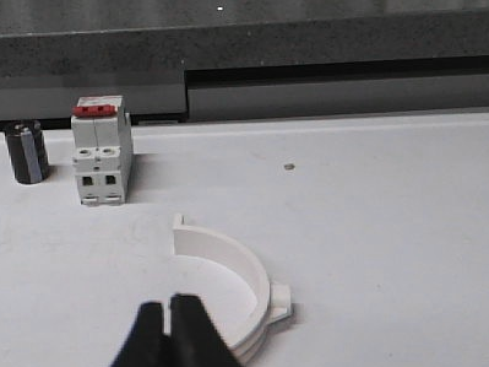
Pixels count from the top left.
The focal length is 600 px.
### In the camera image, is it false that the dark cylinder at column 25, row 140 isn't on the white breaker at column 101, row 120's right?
no

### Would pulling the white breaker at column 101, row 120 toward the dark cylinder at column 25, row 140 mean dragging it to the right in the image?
no

